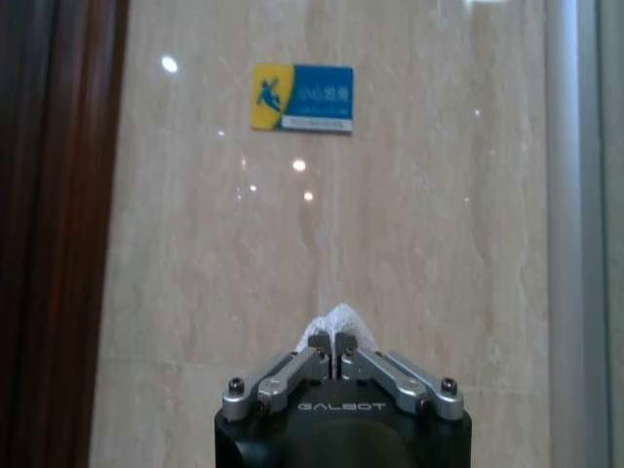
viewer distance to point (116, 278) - 14.5in.
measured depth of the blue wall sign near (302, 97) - 15.1in.
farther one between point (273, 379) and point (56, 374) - Point (56, 374).
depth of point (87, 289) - 13.7in.
